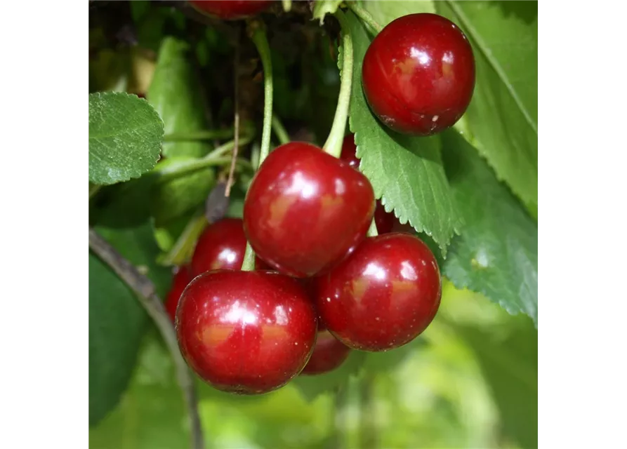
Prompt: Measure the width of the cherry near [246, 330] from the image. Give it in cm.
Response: 2

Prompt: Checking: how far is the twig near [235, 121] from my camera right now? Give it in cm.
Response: 17

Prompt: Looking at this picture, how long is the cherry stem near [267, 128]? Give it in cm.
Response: 4

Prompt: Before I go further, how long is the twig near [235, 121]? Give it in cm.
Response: 3

